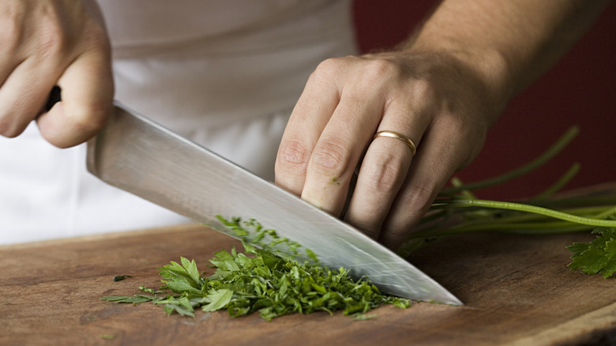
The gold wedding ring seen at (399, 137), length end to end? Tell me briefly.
close to 20 millimetres
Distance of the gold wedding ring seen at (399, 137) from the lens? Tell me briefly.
Looks like 414 millimetres.
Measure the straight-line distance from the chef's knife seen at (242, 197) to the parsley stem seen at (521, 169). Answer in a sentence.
It comes to 207 millimetres.
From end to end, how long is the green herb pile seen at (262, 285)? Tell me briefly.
139 millimetres end to end.
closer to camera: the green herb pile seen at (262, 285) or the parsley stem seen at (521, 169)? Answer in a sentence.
The closer one is the green herb pile.
